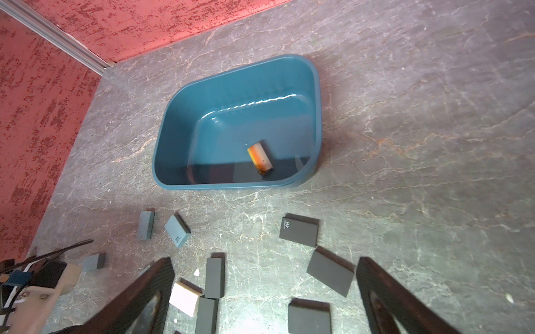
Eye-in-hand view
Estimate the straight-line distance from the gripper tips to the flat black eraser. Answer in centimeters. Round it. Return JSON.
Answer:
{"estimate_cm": 14}
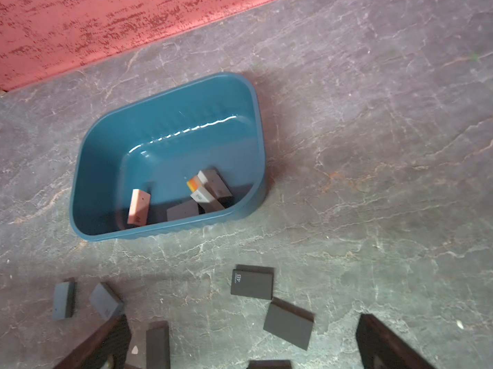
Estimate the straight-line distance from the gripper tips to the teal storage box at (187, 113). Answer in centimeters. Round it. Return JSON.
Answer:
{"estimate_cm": 28}
